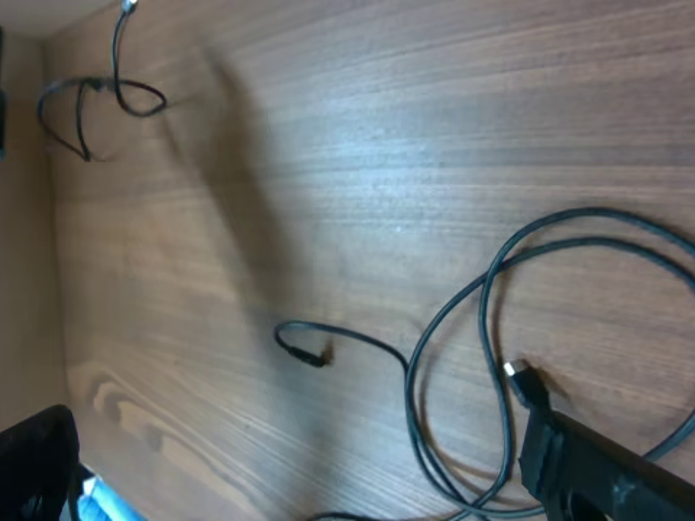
**Pixel 35,293 vs pixel 603,304: is the first one nearer the camera? Answer yes or no.**
no

**Tell me: pixel 485,185 or pixel 601,119, which is nearer the camera?**
pixel 601,119

**What's nearer the camera in this picture, pixel 548,73 or pixel 351,39?**
pixel 548,73

**What is the depth value of pixel 258,155? No need to be exact.**
~491 mm

**Tell me how far it is between pixel 35,293 and pixel 485,185. No need to be exact.**
~819 mm

**Tell me the distance between pixel 603,304 and pixel 351,39. No need to be exact.**
~289 mm

